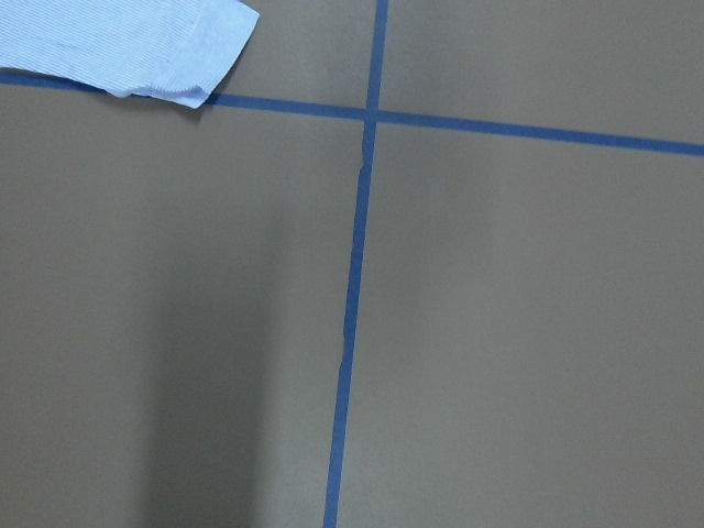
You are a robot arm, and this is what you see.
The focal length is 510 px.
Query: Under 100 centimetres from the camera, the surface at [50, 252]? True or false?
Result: True.
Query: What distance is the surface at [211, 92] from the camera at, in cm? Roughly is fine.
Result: 41 centimetres.
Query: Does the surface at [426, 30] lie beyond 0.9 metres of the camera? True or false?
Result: False.
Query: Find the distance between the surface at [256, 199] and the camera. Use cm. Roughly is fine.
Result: 41 centimetres.
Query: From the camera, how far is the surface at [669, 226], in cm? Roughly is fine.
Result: 42 centimetres.
